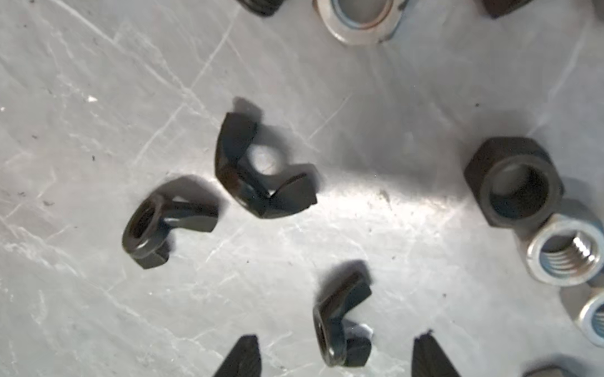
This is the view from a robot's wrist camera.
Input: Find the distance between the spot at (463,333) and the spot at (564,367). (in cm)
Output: 4.1 centimeters
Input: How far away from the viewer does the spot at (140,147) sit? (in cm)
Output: 13.9 centimeters
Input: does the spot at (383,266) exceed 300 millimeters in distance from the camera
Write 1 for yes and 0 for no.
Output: 0
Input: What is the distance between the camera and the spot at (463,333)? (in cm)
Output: 14.6 centimeters
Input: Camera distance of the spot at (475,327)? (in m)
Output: 0.143 meters
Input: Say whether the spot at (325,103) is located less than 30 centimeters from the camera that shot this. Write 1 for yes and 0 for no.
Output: 1
